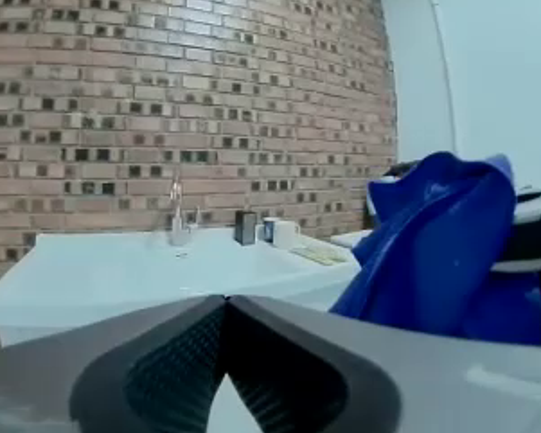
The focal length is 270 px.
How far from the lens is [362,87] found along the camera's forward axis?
1.412 m

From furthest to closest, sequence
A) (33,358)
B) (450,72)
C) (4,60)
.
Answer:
(450,72) → (4,60) → (33,358)

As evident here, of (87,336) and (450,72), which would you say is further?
(450,72)

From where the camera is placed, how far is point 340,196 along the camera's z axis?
1.447 meters

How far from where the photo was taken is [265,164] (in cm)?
119.4

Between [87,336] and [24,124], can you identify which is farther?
[24,124]

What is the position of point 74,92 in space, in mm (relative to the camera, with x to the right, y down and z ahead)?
(-708, -435, 752)

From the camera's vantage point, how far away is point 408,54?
1.521 m

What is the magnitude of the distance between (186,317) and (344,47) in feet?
5.256

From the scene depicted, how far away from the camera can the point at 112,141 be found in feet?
2.839

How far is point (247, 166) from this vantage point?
3.785 feet

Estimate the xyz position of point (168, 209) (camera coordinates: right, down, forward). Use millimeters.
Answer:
(-401, -20, 1027)

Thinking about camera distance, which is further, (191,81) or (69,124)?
(191,81)

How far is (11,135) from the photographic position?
67.4cm

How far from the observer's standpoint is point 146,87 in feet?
2.885

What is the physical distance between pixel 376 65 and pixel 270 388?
1.774 meters

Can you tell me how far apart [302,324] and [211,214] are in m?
1.058

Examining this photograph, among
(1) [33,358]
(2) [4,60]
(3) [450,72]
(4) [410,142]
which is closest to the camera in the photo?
(1) [33,358]

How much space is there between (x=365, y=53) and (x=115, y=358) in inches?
69.09

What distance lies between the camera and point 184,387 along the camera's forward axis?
0.083m

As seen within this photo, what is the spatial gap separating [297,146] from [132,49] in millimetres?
845

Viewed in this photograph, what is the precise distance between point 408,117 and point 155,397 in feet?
6.271

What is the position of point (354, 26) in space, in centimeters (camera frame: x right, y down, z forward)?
(53.6, -105.8, 132.6)
